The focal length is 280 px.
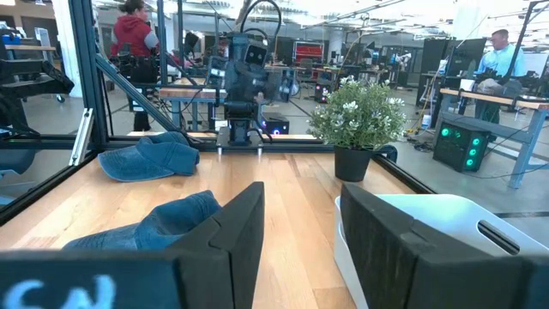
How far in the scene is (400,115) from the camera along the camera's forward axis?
0.55m

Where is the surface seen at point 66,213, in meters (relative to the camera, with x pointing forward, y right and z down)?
(0.445, -0.335, 0.094)

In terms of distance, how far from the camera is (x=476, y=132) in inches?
123.78

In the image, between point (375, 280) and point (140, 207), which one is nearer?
point (375, 280)

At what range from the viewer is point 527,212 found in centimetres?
244.4

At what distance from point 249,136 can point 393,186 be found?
15.66 inches

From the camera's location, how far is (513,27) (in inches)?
130.95

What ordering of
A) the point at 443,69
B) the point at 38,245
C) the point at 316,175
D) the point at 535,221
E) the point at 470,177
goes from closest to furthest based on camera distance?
the point at 38,245, the point at 316,175, the point at 535,221, the point at 470,177, the point at 443,69

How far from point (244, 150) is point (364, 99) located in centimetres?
35.7

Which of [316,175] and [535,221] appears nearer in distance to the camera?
[316,175]

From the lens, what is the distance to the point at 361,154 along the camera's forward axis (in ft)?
1.95

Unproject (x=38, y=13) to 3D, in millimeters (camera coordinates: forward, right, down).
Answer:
(3913, -3343, -2012)

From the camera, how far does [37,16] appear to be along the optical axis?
391.3cm

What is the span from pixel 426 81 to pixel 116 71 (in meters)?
4.16

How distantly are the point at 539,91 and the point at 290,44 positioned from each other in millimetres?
3082

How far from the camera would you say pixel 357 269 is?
0.294 ft

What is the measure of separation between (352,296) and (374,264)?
0.28 meters

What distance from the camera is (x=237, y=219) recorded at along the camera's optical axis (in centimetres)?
7.4

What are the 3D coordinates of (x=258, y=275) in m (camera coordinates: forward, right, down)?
(0.346, -0.019, 0.149)

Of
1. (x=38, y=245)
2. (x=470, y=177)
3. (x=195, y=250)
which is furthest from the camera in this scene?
(x=470, y=177)

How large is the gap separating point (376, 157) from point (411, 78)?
429.4cm

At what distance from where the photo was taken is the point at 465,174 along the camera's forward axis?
10.535 feet

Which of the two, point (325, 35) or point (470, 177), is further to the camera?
point (325, 35)
